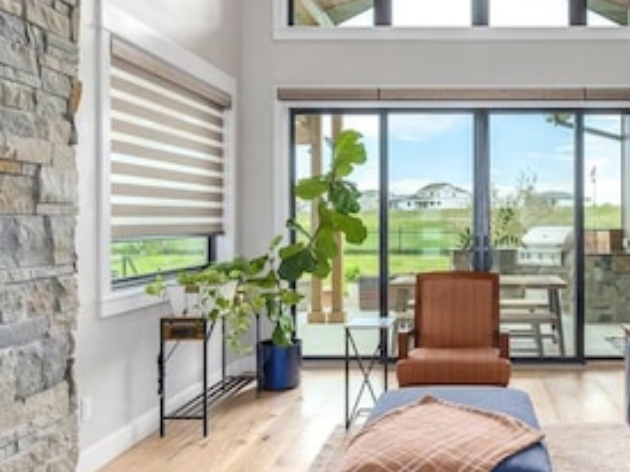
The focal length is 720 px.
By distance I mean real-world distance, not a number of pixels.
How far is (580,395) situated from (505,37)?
115 inches

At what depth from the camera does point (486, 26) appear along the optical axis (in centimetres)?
578

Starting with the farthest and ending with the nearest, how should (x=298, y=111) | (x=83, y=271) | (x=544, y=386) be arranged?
(x=298, y=111) → (x=544, y=386) → (x=83, y=271)

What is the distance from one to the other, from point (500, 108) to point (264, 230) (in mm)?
2204

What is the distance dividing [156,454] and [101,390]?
0.45m

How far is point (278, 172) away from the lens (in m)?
6.14

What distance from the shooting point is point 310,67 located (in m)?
6.09

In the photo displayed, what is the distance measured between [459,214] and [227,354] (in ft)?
7.11

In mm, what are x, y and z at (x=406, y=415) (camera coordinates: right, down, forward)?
(368, 709, 2792)

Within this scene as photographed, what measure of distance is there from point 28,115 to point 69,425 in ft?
4.40

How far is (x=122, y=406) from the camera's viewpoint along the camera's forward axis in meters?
4.19

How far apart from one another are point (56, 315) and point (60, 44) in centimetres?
118

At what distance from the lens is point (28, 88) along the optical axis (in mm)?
3251

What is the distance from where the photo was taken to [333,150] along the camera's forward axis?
5.79m

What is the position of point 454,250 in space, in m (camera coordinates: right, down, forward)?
(1.20, 0.13, 5.97)

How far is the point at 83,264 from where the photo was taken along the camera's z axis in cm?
384

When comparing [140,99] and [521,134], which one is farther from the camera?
[521,134]

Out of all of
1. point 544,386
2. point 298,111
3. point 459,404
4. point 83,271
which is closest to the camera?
point 459,404

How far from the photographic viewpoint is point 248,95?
20.3 ft

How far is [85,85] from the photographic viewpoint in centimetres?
388

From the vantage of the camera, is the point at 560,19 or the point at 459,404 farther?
the point at 560,19

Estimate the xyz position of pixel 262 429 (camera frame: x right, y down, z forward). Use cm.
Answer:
(-28, 116, 440)
